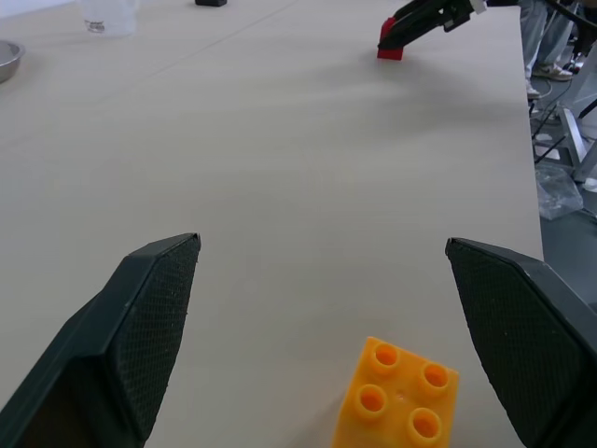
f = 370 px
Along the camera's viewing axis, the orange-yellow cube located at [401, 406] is 124 mm out.
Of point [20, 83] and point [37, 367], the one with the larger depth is point [20, 83].
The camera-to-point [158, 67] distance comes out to 452 mm.
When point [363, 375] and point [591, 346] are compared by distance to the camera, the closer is point [591, 346].
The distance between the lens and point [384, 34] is 437 mm.
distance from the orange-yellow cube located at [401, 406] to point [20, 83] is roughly 498 mm
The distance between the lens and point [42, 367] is 56 mm.
